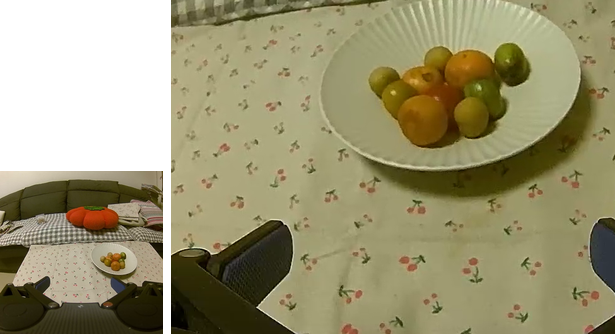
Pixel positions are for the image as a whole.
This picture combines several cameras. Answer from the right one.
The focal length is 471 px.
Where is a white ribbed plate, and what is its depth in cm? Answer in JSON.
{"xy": [379, 52], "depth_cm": 43.0}
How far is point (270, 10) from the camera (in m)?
0.54
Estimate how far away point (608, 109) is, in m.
0.38
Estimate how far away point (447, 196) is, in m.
0.34
